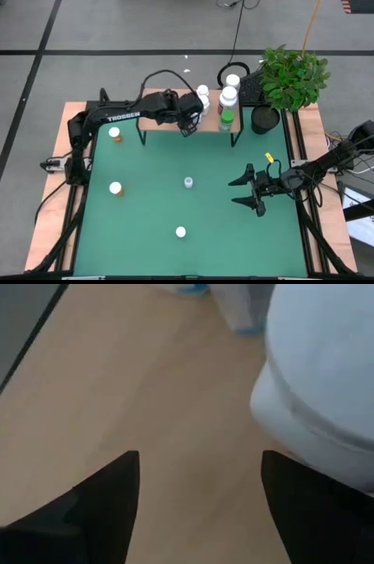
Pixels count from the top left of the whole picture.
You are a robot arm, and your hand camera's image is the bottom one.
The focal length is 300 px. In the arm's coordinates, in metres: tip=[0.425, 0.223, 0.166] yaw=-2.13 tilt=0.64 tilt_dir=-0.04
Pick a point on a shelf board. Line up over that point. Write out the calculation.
Shelf board: pixel (108, 383)
Where the gripper would land: (212, 466)
Error right in the picture ≈ -0.052 m
Error up in the picture ≈ 0.041 m
Picture right, in the arm's axes = (cos(yaw), sin(yaw)) = (cos(-2.13), sin(-2.13)) = (-0.531, -0.848)
Picture up, in the arm's axes = (-sin(yaw), cos(yaw)) = (0.848, -0.531)
Move = error right × picture right + error up × picture up = -0.052 × (-0.531, -0.848) + 0.041 × (0.848, -0.531) = (0.062, 0.022) m
Target = tip + move = (0.425, 0.223) + (0.062, 0.022) = (0.487, 0.245) m
Length of the move = √(0.062² + 0.022²) = 0.066 m
Lined up already (within 0.02 m)? 0.066 ≥ 0.02, so no
